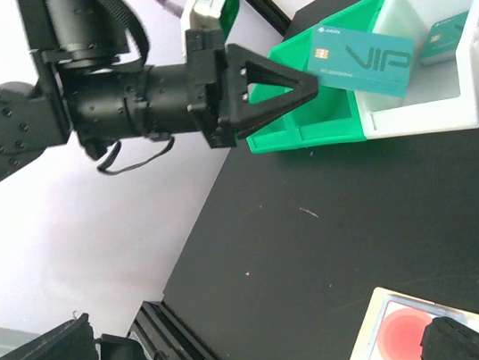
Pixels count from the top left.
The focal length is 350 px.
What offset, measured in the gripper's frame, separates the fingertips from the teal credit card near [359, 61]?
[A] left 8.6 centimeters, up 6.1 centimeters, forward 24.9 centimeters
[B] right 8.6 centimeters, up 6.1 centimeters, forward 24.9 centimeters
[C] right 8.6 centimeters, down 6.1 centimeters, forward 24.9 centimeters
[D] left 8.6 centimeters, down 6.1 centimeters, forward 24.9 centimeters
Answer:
B
